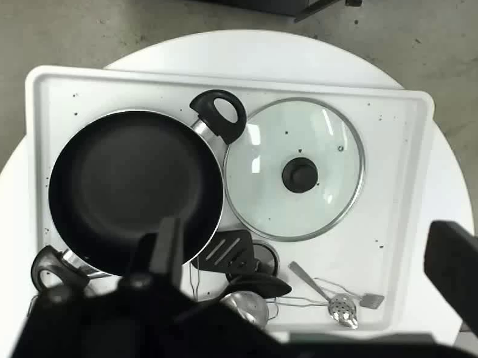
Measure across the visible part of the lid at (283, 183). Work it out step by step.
True size: about 24.4 cm
Edges: (252, 229), (335, 111)
Apparent size = sqrt((335 - 252)^2 + (229 - 111)^2) = 144 px
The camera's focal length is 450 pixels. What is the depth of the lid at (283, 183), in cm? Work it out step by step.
Depth = focal length * true size / apparent size = 450 * 24.4 / 144 = 76.2 cm
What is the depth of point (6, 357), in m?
0.791
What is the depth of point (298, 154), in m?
0.753
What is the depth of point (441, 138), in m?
0.801
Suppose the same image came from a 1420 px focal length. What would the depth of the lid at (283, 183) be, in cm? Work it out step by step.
Depth = focal length * true size / apparent size = 1420 * 24.4 / 144 = 240.6 cm
